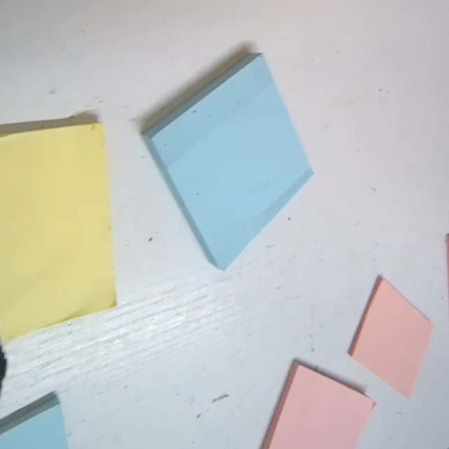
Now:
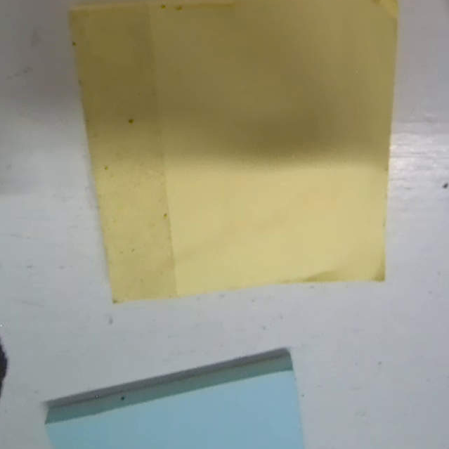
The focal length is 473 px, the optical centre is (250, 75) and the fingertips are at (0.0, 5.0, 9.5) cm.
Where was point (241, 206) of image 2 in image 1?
[14, 273]
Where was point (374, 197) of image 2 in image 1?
[105, 250]
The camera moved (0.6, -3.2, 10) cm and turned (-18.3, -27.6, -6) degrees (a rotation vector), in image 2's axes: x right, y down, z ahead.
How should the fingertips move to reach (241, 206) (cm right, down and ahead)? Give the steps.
Same point in image 1: (14, 273)
Lens distortion: small, but non-square pixels can throw off triangulation
Depth ≈ 12.9 cm
Right of the camera ≈ -0.3 cm
Down from the camera ≈ 3.4 cm
Offset = (right, down, depth) - fingertips = (-0.3, 3.4, 12.9) - (0.0, 5.0, 9.5) = (-0.3, -1.6, 3.4) cm
Between the fingers? no
